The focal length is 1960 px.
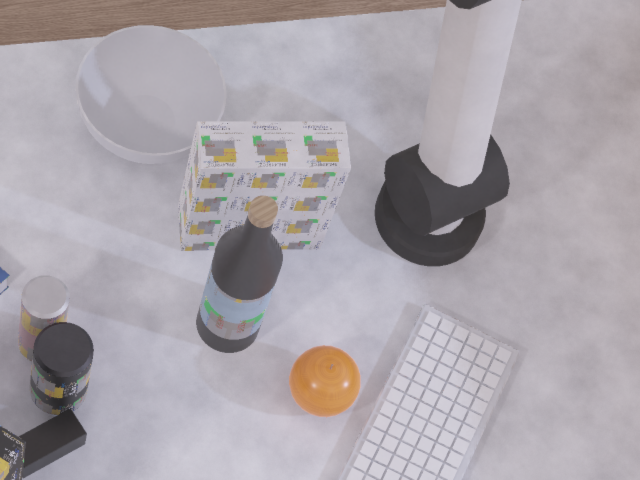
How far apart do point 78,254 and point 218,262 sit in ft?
0.839

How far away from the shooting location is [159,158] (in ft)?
7.668

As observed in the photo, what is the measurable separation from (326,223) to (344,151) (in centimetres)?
14.1

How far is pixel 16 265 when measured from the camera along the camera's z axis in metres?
2.320

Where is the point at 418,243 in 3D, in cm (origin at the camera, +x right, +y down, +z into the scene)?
(12.0, 0.4, 238.5)

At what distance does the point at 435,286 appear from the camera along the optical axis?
2402 mm

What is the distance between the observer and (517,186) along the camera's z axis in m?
2.487

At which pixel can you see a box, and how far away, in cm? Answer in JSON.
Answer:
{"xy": [52, 441], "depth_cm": 219.1}

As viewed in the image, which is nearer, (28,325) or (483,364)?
(28,325)

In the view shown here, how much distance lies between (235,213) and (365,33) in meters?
0.389

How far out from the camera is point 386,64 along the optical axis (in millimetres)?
2536

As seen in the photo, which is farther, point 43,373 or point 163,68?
point 163,68

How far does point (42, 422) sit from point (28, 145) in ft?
1.189

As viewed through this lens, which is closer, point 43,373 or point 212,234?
point 43,373

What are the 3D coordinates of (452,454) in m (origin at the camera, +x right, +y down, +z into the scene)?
(0.155, 0.251, 2.288)

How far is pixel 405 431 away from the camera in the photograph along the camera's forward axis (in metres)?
2.294

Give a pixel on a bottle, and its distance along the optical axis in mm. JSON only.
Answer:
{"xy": [241, 280], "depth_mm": 2147}

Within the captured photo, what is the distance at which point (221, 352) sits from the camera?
231.4 centimetres

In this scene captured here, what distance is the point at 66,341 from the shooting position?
7.071ft
